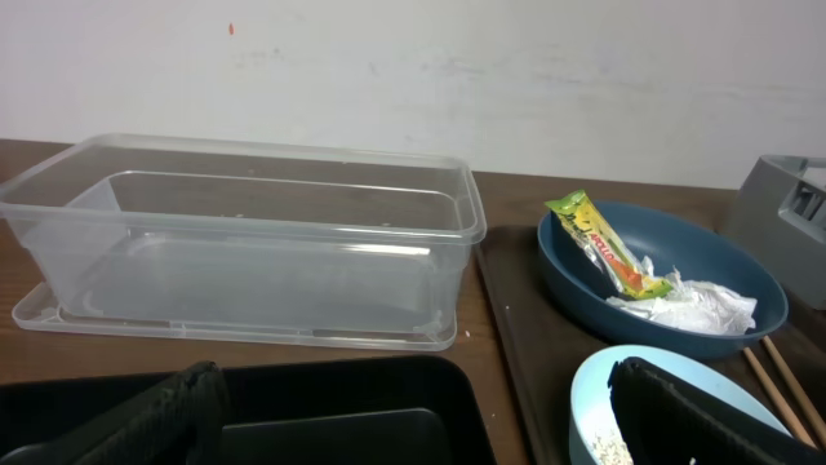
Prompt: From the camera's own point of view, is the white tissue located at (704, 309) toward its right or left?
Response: right

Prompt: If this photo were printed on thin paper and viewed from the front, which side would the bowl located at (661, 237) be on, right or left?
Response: right

